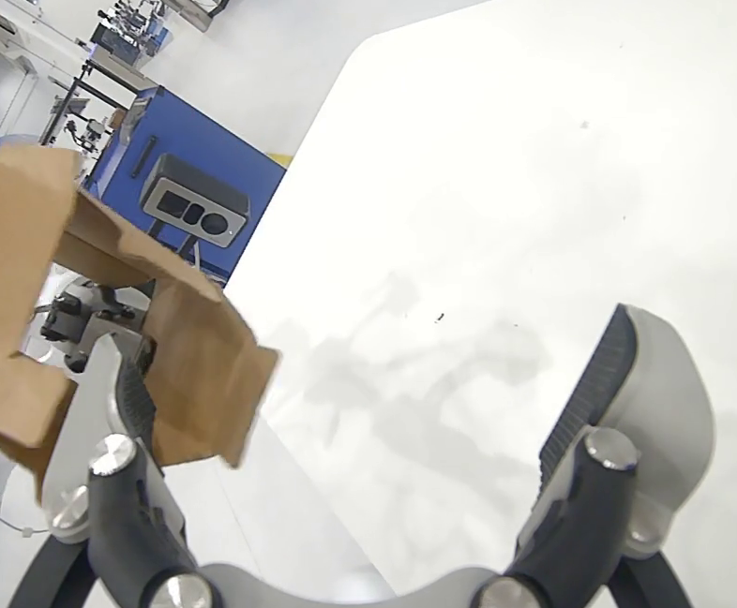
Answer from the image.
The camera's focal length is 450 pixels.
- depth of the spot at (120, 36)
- Roughly 499.1 centimeters.
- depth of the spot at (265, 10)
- Roughly 394.3 centimeters.
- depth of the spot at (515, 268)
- Roughly 39.2 centimeters.
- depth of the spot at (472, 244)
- Roughly 43.5 centimeters.
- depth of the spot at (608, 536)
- Roughly 6.4 centimeters.
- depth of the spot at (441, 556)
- Roughly 33.3 centimeters.
